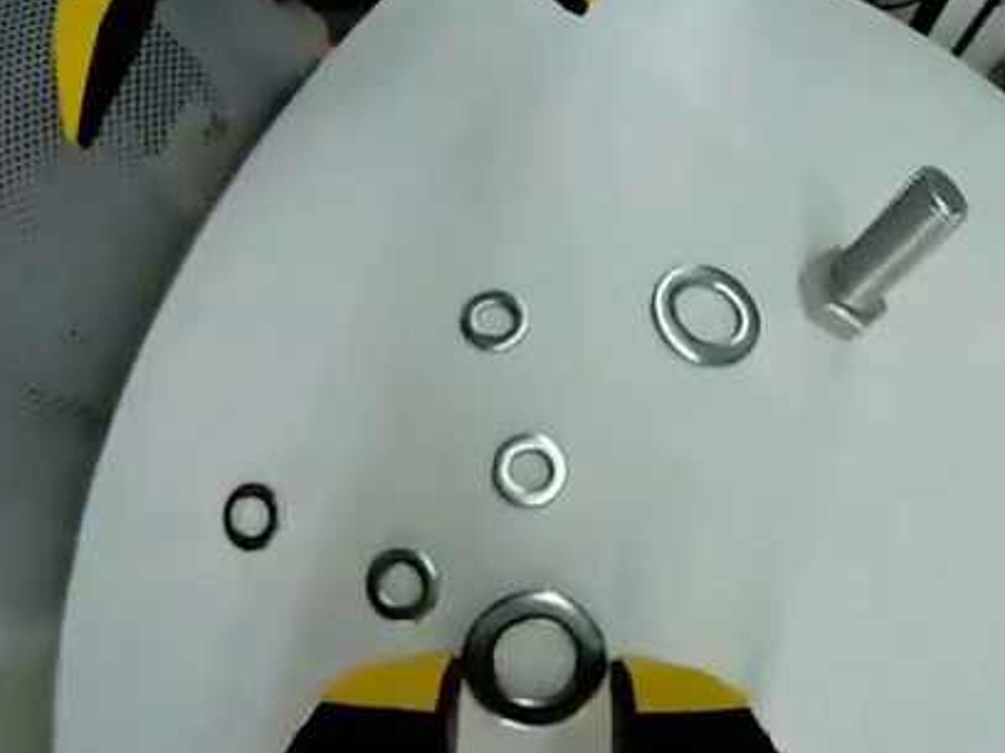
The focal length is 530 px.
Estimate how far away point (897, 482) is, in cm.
14.0
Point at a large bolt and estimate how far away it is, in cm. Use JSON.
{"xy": [848, 285], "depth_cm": 13.7}
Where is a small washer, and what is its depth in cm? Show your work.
Position in the image: (529, 445)
Opposite edges: (530, 435), (530, 507)
Apparent span = 507 - 435 = 72 px
Real span ≈ 1.9 cm
Distance = focal length · real span / apparent span = 530 · 1.9 / 72 = 14.0 cm
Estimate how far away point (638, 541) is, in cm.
13.4
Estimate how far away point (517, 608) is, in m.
0.128
